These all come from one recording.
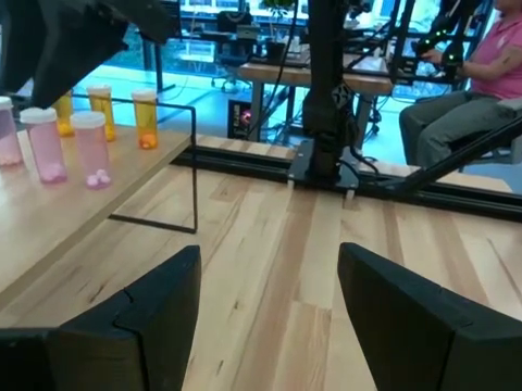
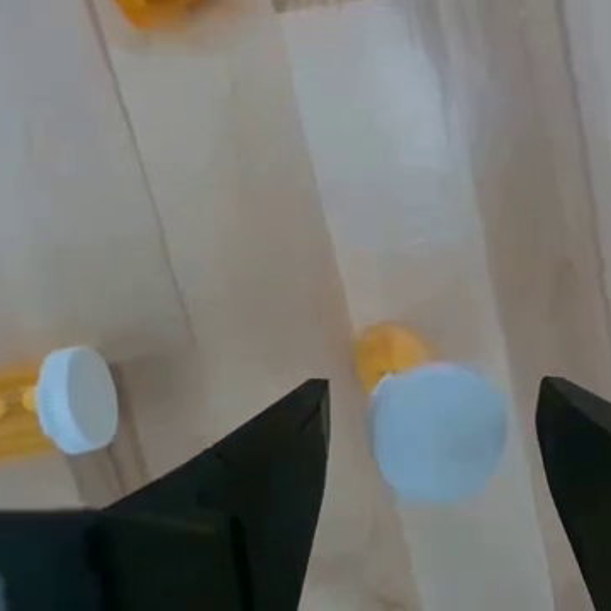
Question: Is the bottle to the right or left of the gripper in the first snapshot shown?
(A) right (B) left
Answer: B

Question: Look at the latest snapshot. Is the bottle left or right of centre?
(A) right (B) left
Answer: B

